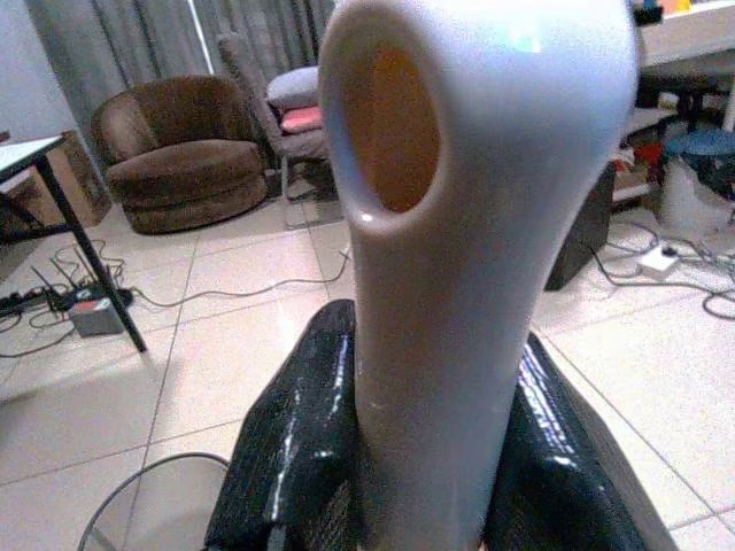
Which of the point at (167, 424) or the point at (594, 84) is the shorter distance from the camera? Reply in plain English.
Answer: The point at (594, 84), I think.
Tell me whether the point at (492, 518) is closer to the camera than the point at (709, 533).
Answer: yes
distance camera the point at (171, 489)
Give it in meters. Round it. Reply in plain English.
Answer: It's 0.76 m away.
How far back from the lens is the point at (593, 304) in meters? Round it. Reply in plain English.
Answer: Looks like 1.30 m.
Determine whether the point at (420, 459) is positioned at a distance of less than 0.1 m from the camera.
Answer: yes
Estimate the real-world distance between the point at (594, 84) and the point at (492, 518). Give it in meters. Round it. Reply in plain English.
Answer: About 0.06 m, straight-line.
How far from the point at (709, 533) is the point at (167, 424) in meters? Round it. Reply in plain English.
Answer: Roughly 1.13 m in a straight line.
